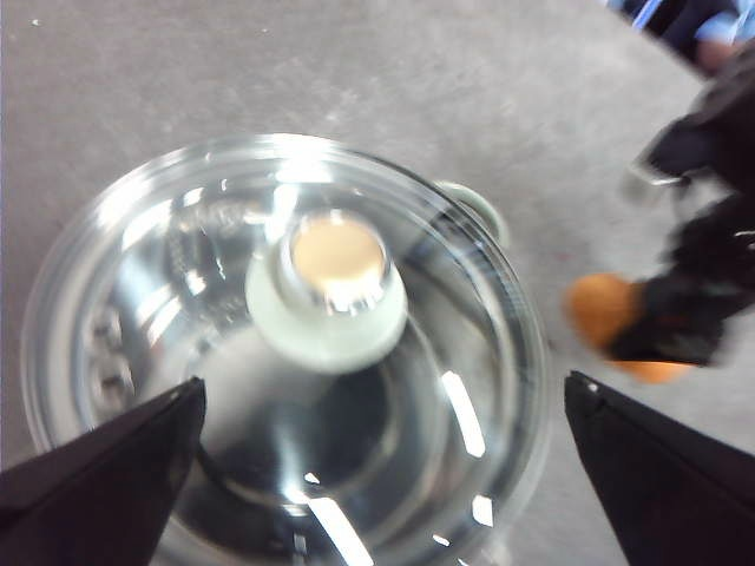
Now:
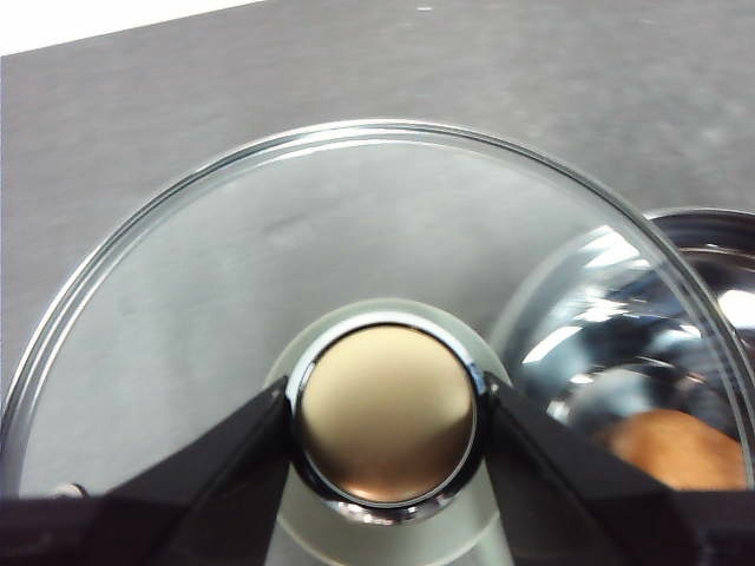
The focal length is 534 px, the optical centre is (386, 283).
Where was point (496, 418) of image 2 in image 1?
on the gripper
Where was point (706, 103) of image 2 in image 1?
[328, 92]
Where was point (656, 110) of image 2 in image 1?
[286, 100]
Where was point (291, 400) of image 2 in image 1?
on the gripper
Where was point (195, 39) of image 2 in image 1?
out of view
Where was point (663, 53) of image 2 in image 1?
[288, 54]
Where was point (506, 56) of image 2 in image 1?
[138, 62]
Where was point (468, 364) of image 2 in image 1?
moved
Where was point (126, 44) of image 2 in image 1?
out of view
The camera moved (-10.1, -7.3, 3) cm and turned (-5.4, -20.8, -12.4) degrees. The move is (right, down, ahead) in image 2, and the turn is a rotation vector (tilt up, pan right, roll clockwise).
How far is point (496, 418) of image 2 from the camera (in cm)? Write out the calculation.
Match in image 1: it moves with the camera, so can't triangulate
Depth by eye ≈ 10.9 cm
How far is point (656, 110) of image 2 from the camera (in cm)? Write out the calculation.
Match in image 1: (286, 100)
Lens distortion: small
With the camera's turn undone = (286, 100) rotated by (5.4, 20.8, 12.4) degrees = (531, 42)
Disparity in x = 531 − 656 = -125 px
Pixels from centre = 531 − 386 = 145 px
Depth = (focal length × move right − pixels from centre × move ahead) / disparity = (534 × (-10.1) − 145 × 3) / (-125) = (-5393.4 − 435) / (-125) = -5828.4 / (-125) = 46.6 cm
